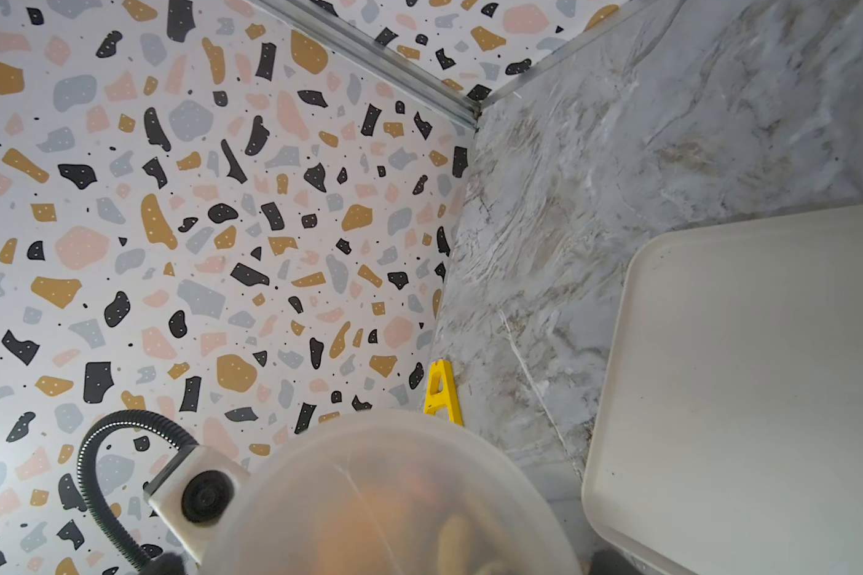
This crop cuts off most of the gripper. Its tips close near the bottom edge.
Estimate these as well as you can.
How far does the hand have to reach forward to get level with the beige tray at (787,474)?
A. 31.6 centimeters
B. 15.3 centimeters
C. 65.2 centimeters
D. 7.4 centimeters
B
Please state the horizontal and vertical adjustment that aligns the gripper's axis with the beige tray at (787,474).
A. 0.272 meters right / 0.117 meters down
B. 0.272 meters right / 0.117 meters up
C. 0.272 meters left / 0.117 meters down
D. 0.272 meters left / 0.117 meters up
A
